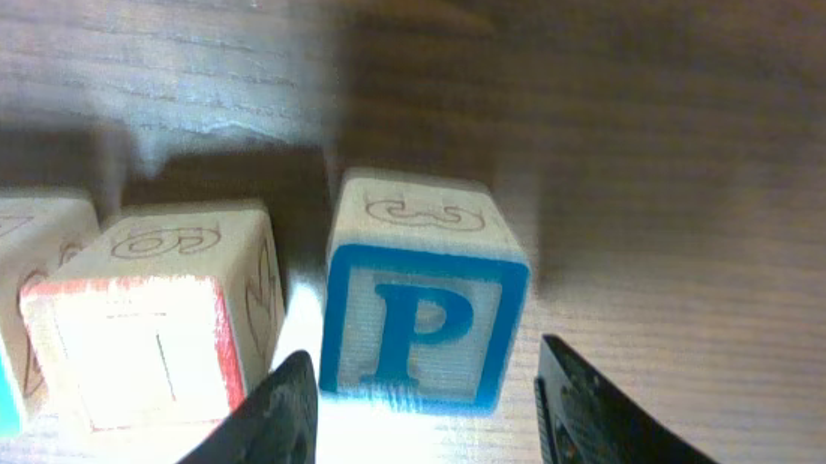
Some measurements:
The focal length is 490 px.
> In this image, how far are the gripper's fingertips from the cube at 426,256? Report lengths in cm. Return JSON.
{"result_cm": 3.3}
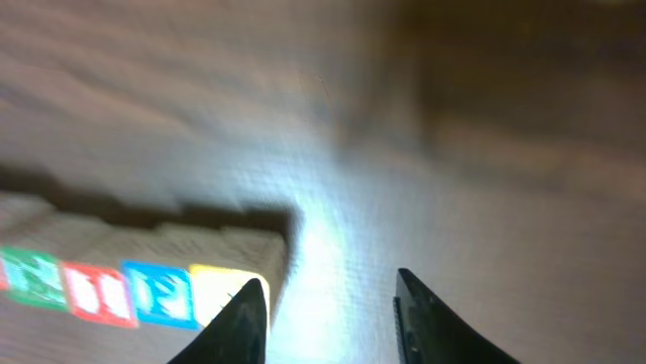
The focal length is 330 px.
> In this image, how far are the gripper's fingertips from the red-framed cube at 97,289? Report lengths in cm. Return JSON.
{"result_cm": 10.3}
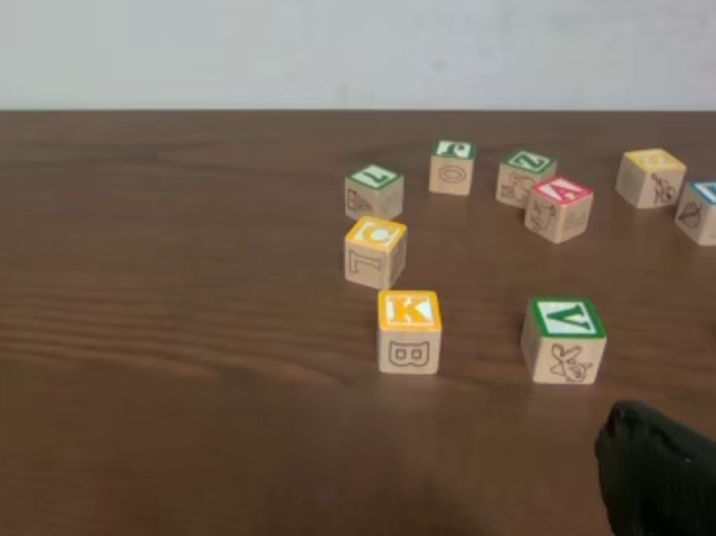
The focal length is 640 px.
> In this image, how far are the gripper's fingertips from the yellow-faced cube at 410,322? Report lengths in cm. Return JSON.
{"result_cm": 22.5}
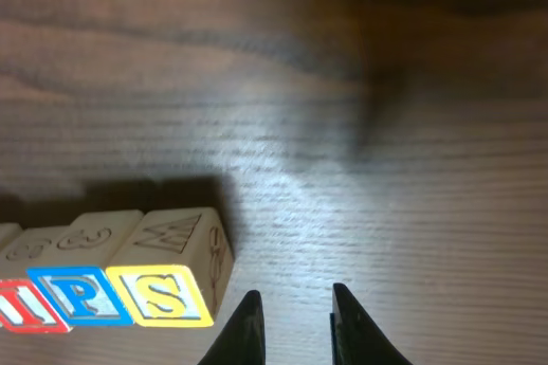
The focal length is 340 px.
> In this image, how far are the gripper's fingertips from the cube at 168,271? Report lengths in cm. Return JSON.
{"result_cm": 4.0}
